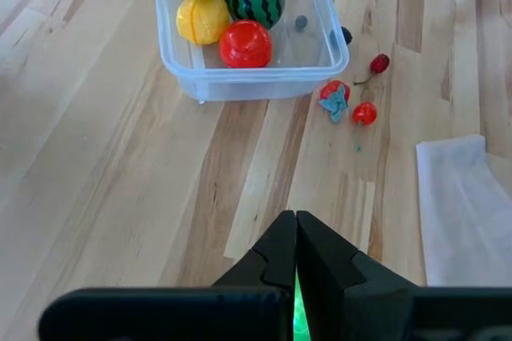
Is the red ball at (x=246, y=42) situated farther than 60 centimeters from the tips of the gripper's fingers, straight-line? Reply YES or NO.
NO
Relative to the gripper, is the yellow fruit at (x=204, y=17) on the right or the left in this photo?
left
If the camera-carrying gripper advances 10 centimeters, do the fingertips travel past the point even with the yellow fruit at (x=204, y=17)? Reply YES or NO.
NO
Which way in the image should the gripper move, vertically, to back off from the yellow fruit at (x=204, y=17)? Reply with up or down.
down
